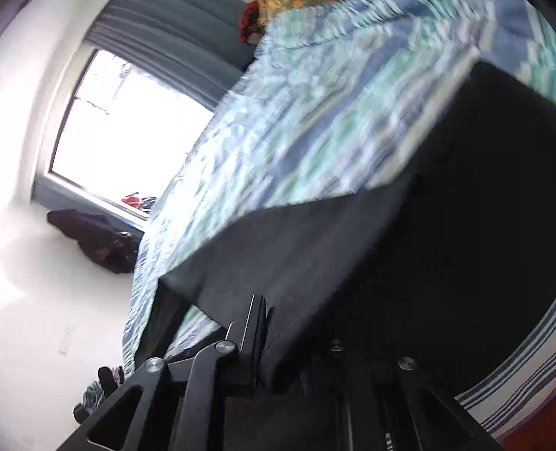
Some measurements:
### Depth reading at the striped bedsheet near (312,108)? No need to be exact.
0.4 m

### The striped bedsheet near (312,108) is how far from the spot at pixel (181,122)? No need to be exact.
2.6 m

### Tell me the depth offset from the spot at pixel (239,366) to the spot at pixel (181,122). No need to be exact.
2.3 m

### What's the depth to the spot at pixel (143,149)? No need to be exact.
2.5 m

### Is the spot at pixel (166,155) less than 1.6 m from the camera? Yes or no?
no

### The spot at pixel (357,118) and the spot at pixel (360,85): distance? No need to be exact.
0.1 m

